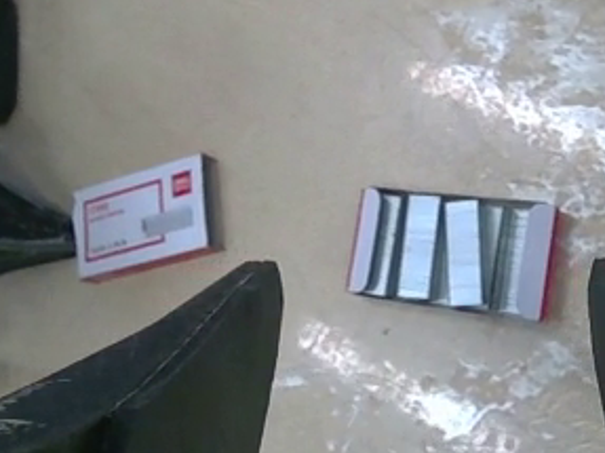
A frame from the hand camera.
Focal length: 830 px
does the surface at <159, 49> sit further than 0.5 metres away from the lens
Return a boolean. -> False
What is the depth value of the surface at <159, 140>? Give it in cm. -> 36.9 centimetres
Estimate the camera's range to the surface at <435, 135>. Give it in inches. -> 11.8 inches
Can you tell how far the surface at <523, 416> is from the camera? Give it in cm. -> 26.7 centimetres
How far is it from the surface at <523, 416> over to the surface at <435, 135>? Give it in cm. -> 10.3 centimetres
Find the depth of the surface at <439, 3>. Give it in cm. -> 30.5 centimetres
